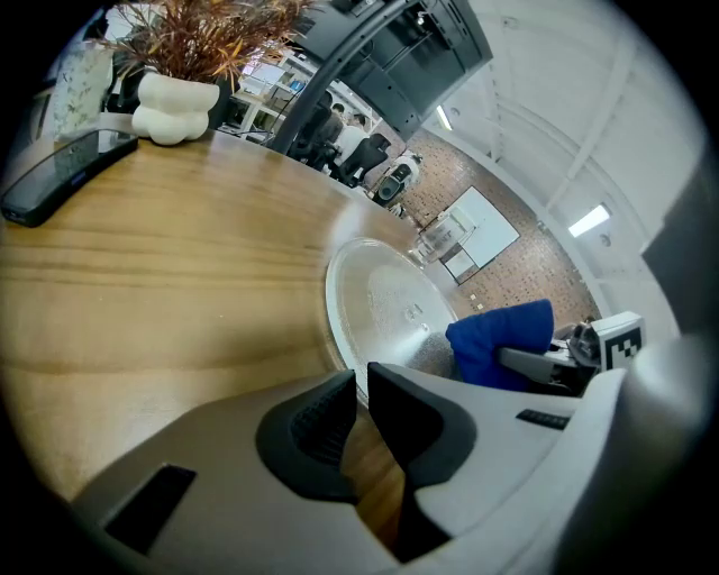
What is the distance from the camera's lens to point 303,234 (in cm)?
16.9

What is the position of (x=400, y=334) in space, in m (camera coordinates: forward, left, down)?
(0.166, -0.040, 0.048)

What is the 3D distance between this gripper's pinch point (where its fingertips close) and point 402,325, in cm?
7.8

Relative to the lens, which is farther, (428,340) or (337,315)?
(428,340)

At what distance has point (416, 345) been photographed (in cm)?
17.0

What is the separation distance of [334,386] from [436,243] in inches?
15.36

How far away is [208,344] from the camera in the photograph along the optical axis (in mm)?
66

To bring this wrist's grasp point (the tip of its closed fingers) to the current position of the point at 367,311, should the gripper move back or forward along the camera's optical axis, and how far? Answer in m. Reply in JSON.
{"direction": "forward", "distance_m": 0.045}

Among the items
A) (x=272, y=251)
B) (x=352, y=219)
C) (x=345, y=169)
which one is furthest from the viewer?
(x=345, y=169)

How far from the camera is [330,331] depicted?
12.1 centimetres

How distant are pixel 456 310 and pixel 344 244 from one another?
317mm

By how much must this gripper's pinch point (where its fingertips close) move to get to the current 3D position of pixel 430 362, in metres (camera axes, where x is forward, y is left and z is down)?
(0.056, -0.067, 0.028)

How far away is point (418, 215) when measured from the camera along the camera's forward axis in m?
3.621

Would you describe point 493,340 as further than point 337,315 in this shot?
Yes

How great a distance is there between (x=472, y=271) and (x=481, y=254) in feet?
1.837

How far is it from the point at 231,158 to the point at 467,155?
14.960 feet

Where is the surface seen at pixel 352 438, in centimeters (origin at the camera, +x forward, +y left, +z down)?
(8.2, 0.5, 9.2)

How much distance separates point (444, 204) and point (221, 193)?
4101 millimetres

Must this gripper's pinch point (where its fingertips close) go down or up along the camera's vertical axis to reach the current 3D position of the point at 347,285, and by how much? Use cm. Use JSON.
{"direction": "up", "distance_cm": 5.4}

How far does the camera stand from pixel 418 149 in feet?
10.961

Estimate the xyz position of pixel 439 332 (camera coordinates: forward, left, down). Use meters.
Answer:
(0.217, -0.108, 0.064)

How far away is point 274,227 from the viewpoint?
147mm

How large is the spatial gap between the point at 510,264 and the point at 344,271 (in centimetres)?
395.8

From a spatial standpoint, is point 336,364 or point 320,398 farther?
point 336,364

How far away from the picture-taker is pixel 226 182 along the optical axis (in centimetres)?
13.5

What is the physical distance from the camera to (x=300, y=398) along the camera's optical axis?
6.4 cm

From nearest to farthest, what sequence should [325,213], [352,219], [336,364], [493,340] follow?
[336,364] < [493,340] < [325,213] < [352,219]
